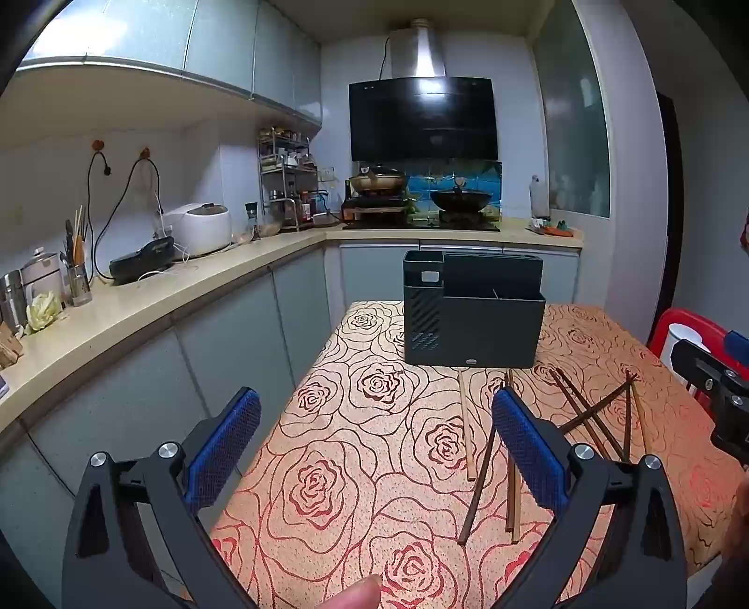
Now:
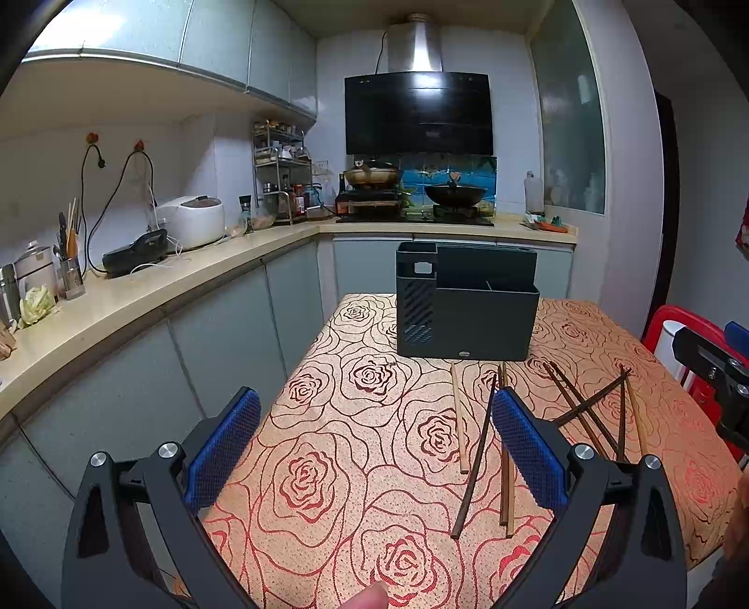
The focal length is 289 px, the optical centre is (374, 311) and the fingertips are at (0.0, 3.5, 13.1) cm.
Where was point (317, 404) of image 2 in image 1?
[326, 412]
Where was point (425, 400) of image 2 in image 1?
[433, 408]
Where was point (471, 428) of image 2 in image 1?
[478, 436]
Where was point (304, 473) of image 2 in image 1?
[313, 481]
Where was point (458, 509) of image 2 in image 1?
[465, 516]
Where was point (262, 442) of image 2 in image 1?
[271, 451]
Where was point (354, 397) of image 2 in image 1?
[362, 405]
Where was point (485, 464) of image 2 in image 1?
[492, 471]
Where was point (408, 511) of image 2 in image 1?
[416, 518]
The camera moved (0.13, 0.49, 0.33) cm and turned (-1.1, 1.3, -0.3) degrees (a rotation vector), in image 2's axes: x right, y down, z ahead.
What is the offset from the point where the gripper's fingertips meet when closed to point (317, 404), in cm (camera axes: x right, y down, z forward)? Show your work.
Match in image 1: (326, 412)
Lens distortion: small
Corrected for the turn = (326, 412) rotated by (1.1, -1.3, 0.3) degrees = (319, 406)
Shift in x = 319 - 317 = 2 px, too small to triangulate
Depth ≈ 34.4 cm
Right of the camera ≈ -7.1 cm
Down from the camera ≈ 11.6 cm
From the fingertips = (right, down, depth) - fingertips = (-7.1, 11.6, 34.4) - (0.0, 3.5, 13.1) = (-7.1, 8.1, 21.3) cm
Is that point where the fingertips would close? no
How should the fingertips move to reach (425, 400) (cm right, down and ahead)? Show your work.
Match in image 1: (433, 408)
Lens distortion: small
Corrected for the turn = (433, 408) rotated by (1.1, -1.3, 0.3) degrees = (425, 402)
Shift in y = 402 - 400 = 2 px, too small to triangulate
Depth ≈ 34.4 cm
Right of the camera ≈ 6.4 cm
Down from the camera ≈ 11.1 cm
From the fingertips = (right, down, depth) - fingertips = (6.4, 11.1, 34.4) - (0.0, 3.5, 13.1) = (6.4, 7.6, 21.3) cm
Is that point where the fingertips would close? no
